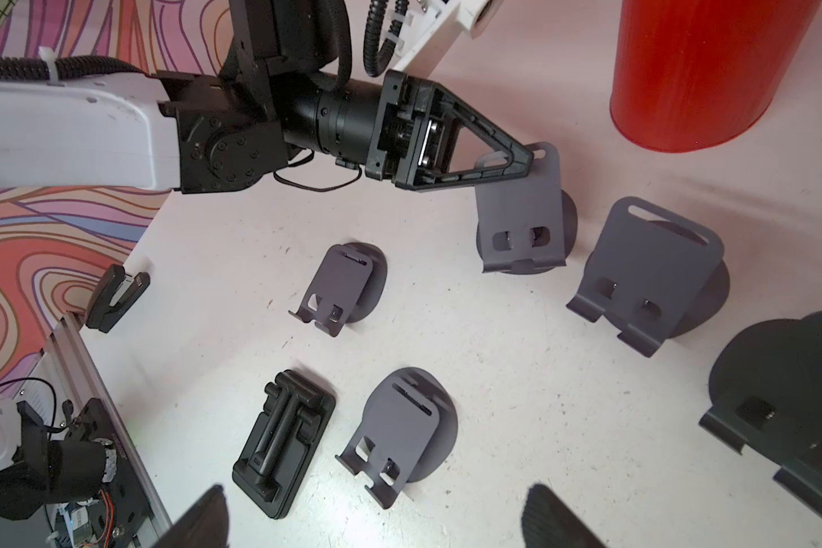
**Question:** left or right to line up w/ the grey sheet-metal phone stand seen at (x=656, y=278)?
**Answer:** right

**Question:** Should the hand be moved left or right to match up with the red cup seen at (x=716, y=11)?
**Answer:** right

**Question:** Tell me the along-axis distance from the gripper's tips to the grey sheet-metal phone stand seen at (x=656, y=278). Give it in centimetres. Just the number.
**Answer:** 14.9

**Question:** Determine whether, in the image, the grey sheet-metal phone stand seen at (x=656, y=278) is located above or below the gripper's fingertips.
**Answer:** above

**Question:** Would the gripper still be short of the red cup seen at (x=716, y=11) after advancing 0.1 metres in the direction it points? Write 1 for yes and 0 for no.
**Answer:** 1

